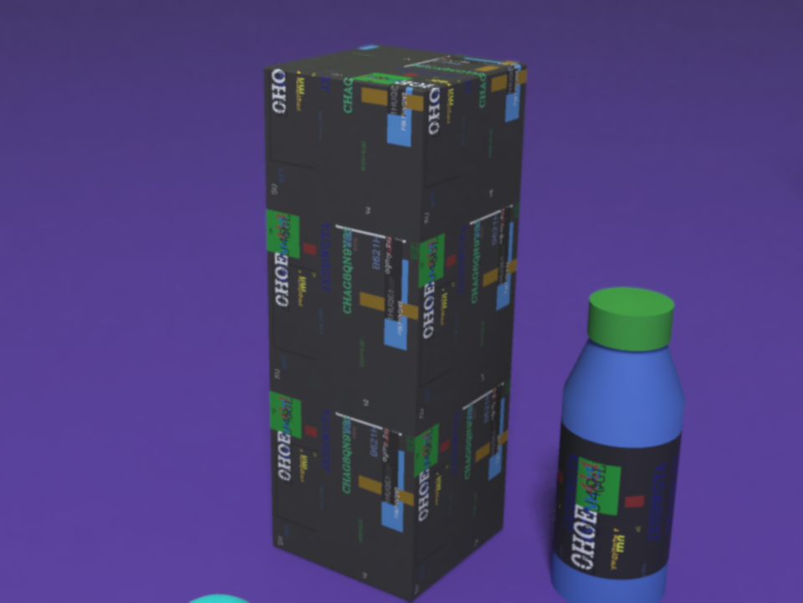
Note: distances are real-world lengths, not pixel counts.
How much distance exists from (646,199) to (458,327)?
592mm

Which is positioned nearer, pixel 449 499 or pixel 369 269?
pixel 369 269

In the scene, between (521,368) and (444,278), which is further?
(521,368)

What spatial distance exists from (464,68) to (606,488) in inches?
6.24

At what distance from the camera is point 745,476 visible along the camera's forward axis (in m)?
0.58

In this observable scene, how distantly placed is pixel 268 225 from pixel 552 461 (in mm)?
199

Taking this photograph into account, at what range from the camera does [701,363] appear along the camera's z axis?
706mm

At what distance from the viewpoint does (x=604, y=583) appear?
0.47m

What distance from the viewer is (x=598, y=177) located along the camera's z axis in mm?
1086

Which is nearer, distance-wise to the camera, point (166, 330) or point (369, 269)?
point (369, 269)

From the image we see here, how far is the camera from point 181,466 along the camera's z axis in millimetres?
580

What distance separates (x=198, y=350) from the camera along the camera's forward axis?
2.330 feet

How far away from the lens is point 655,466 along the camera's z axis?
1.500 ft

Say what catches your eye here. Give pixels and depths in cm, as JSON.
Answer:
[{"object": "box", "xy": [391, 306], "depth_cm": 44.6}]

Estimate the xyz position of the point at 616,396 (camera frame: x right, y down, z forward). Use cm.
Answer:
(7.6, 3.3, 44.9)

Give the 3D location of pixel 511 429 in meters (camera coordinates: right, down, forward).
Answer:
(0.054, 0.062, 0.623)

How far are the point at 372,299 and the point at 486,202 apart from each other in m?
0.06

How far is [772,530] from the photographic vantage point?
536 millimetres
